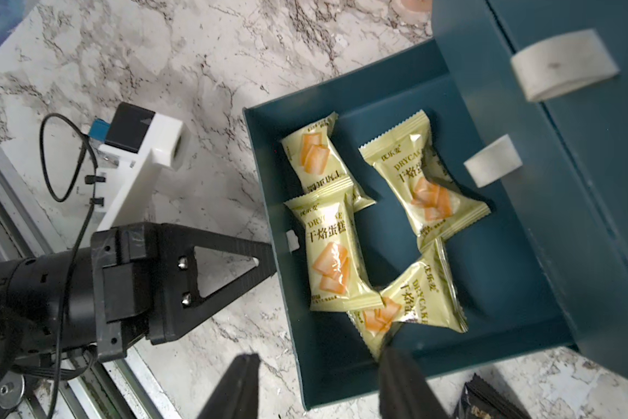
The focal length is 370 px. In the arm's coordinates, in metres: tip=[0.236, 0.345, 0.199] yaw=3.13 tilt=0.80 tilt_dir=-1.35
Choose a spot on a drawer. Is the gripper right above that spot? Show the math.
Drawer: at (503, 279)
Spot straight below the gripper: (366, 327)
Error right in the picture ≈ 0.093 m
Error up in the picture ≈ 0.029 m
Picture right, in the arm's axes = (cos(yaw), sin(yaw)) = (cos(3.13), sin(3.13)) = (-1.000, 0.012)
Picture up, in the arm's axes = (-sin(yaw), cos(yaw)) = (-0.012, -1.000)
Move = error right × picture right + error up × picture up = 0.093 × (-1.000, 0.012) + 0.029 × (-0.012, -1.000) = (-0.093, -0.028) m
New position = tip + move = (0.236, 0.345) + (-0.093, -0.028) = (0.143, 0.317) m
Length of the move = √((-0.093)² + (-0.028)²) = 0.097 m
Lined up (within 0.02 m)? 0.097 ≥ 0.02, so no
